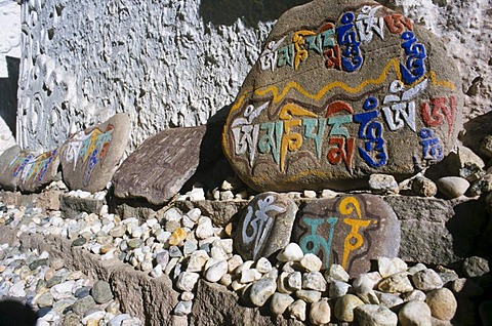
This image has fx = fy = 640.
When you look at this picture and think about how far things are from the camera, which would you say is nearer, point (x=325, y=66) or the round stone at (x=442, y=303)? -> the round stone at (x=442, y=303)
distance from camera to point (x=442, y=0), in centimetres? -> approx. 176.4 centimetres
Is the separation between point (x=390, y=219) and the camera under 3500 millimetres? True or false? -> true
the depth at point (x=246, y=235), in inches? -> approx. 68.3 inches
